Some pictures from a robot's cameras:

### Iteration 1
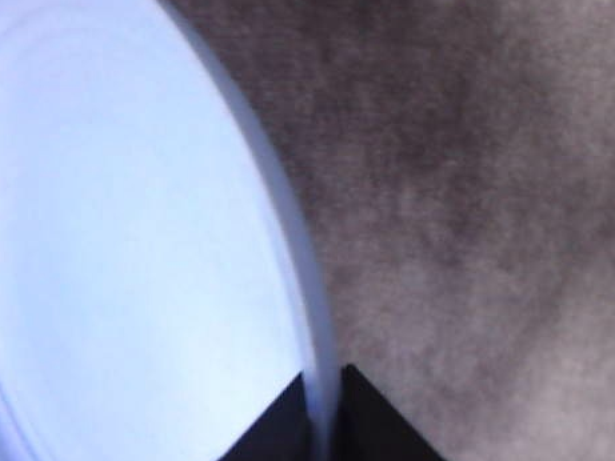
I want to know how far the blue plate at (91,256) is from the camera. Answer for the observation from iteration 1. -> 180 mm

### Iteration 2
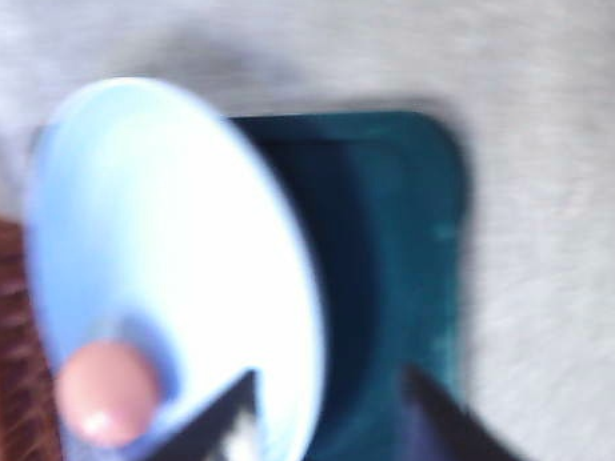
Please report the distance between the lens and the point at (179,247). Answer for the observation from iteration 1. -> 152 mm
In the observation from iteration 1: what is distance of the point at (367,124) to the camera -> 172 mm
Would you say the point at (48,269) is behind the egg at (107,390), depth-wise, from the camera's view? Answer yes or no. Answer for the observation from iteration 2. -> yes
